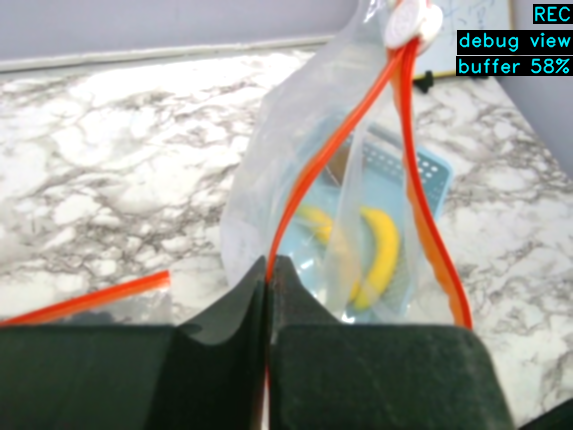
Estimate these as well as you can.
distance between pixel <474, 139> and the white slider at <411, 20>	0.675 meters
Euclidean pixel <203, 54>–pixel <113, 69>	0.157 meters
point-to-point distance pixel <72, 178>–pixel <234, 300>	0.492 meters
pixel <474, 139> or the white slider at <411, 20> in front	the white slider at <411, 20>
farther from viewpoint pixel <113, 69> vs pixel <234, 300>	pixel <113, 69>
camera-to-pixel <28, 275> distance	0.422 meters
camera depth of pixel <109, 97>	0.555 meters
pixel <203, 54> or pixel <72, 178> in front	pixel <72, 178>
